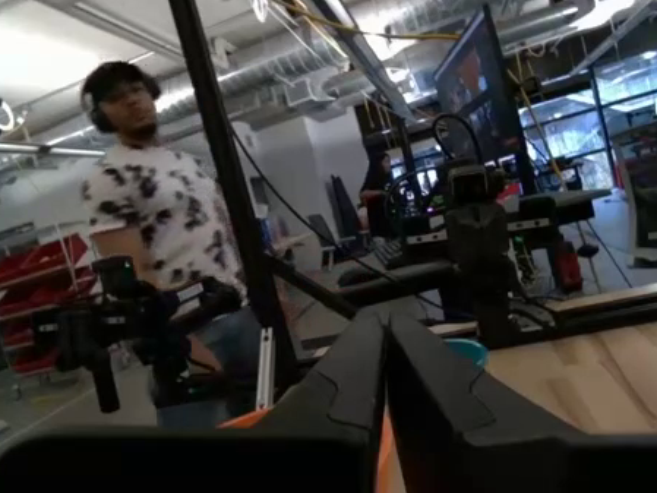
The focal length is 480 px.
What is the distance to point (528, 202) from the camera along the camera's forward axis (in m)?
0.604

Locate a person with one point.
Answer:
(157, 217)

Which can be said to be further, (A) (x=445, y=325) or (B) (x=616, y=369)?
(A) (x=445, y=325)

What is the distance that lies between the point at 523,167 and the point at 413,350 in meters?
1.157

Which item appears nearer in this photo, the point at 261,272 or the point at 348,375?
the point at 348,375

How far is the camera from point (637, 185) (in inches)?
86.27

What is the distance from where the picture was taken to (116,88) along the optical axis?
1.308 metres

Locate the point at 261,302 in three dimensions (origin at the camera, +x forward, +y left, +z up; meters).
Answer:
(0.742, 0.105, -0.087)

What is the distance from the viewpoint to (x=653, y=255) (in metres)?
2.126

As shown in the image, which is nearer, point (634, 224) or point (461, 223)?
point (461, 223)

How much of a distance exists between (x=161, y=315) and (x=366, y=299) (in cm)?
47.3

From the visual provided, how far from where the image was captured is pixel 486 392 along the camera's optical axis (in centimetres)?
6.7

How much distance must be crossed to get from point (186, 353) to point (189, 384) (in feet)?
0.178

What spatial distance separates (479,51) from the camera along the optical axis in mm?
1180

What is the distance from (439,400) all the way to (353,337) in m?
0.027

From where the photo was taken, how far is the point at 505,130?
115.3cm

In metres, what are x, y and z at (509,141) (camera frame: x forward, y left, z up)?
(1.141, -0.440, 0.255)

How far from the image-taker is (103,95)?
4.296 feet
